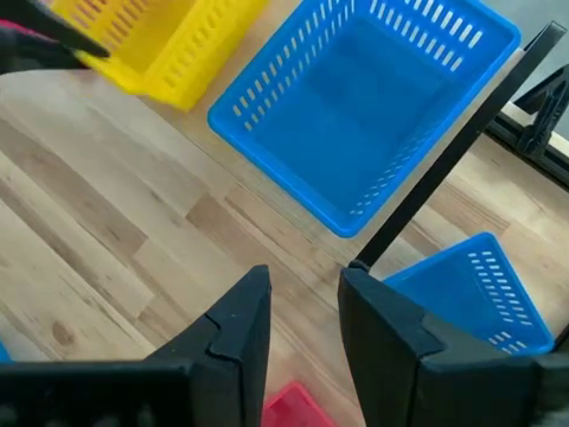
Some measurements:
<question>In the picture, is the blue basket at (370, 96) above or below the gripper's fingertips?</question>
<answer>above</answer>
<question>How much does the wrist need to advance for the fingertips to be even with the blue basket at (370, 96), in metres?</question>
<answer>0.192 metres</answer>
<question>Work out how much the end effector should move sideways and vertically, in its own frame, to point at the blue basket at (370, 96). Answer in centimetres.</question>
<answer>6.2 centimetres to the right, 3.8 centimetres up</answer>
